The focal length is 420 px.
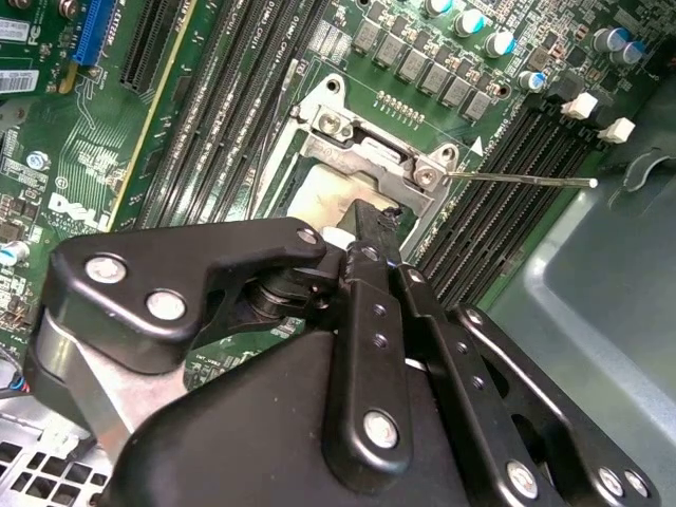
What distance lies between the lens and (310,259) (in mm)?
109

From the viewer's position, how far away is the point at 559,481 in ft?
0.28

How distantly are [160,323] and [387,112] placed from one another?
135 millimetres

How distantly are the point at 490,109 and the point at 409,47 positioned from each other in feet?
0.14

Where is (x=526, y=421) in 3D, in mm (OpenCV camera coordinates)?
(46, 41, 99)

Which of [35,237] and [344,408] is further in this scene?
[35,237]

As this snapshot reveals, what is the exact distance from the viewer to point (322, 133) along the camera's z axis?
16.8cm

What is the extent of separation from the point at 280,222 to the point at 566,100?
11.8cm

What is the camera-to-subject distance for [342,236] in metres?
0.14

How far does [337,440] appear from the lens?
6.0 centimetres

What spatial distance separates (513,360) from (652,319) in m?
0.07

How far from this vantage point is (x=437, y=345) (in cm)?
9.4

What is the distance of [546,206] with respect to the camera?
0.19 m

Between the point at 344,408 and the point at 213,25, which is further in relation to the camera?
the point at 213,25

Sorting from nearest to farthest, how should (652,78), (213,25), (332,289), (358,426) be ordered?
1. (358,426)
2. (332,289)
3. (213,25)
4. (652,78)

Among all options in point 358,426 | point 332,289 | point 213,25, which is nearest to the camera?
point 358,426

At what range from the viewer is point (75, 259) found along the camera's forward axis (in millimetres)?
66

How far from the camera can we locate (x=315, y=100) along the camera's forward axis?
16.5 cm

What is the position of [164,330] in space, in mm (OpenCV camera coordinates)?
(-26, 12, 63)

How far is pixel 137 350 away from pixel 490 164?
158 millimetres

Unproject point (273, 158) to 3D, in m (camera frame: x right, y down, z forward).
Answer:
(-0.026, -0.038, 0.174)

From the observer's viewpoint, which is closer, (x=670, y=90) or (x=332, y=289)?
(x=332, y=289)

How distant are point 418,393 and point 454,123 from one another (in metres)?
0.12
